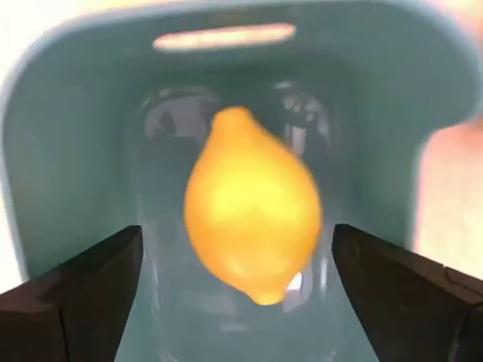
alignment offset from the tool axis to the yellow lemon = Right by 0.2 cm, then up by 1.9 cm.
